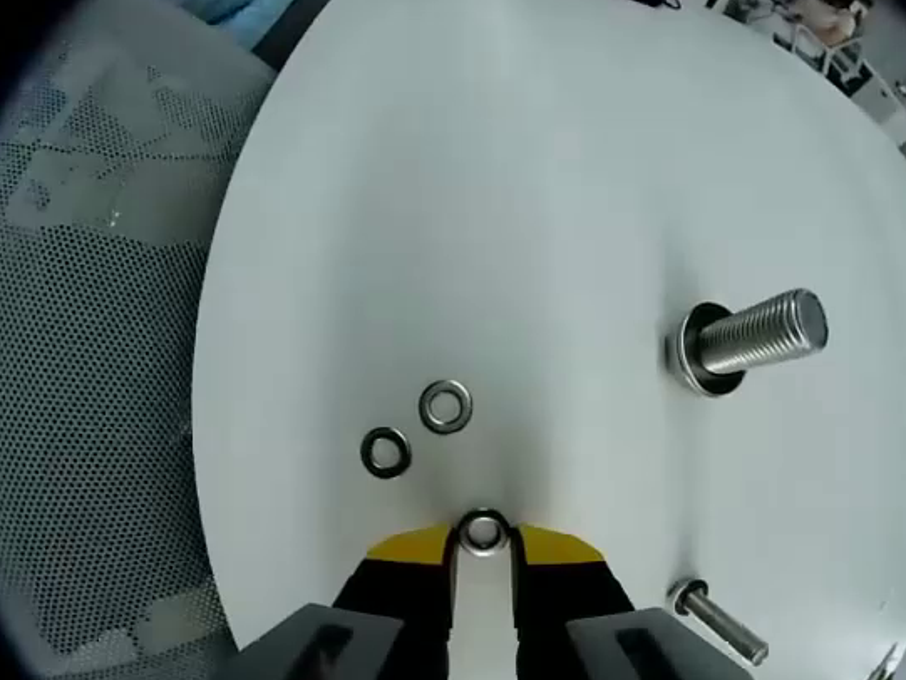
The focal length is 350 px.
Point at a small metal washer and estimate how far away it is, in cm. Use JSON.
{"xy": [444, 386], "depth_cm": 12.8}
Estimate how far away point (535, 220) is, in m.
0.136
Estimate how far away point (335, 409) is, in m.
0.127
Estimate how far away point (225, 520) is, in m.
0.121
